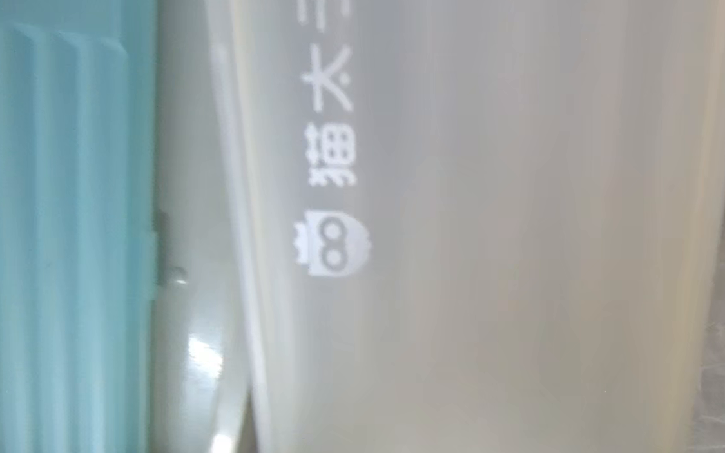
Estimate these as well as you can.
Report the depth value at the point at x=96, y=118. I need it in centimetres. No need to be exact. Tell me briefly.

Around 18 cm.

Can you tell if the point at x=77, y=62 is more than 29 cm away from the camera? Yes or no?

No

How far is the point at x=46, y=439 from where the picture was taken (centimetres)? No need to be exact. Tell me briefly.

About 21 cm from the camera.

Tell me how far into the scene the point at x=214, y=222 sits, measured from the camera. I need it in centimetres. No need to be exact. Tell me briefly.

I'd estimate 19 cm.

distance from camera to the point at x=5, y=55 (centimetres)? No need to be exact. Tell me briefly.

About 18 cm.

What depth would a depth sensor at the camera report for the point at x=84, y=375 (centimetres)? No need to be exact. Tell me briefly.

20 cm.

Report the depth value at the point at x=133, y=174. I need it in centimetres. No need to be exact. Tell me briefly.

It's about 19 cm away.

